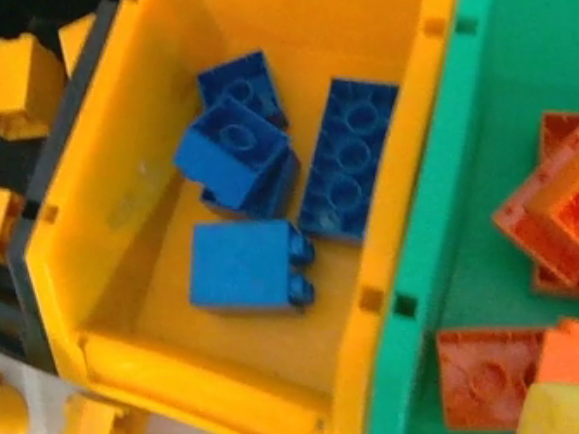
If a laser dot intended for the blue lego at (x=337, y=194) fell on the blue brick at (x=230, y=147), would the dot be off to the right or left of where it should be?
left
Should a gripper that must stay clear of the blue brick at (x=230, y=147) avoid moving right from the yellow lego at (x=19, y=82), as seen by the camera?
yes
Suppose the image is cut down the middle and the two halves trade places. Would the yellow lego at (x=19, y=82) then sit in the left-hand half?
no
If this image loads line by line from the bottom up, which of the yellow lego at (x=19, y=82) or the blue lego at (x=337, y=194) appears on screen first?
the blue lego
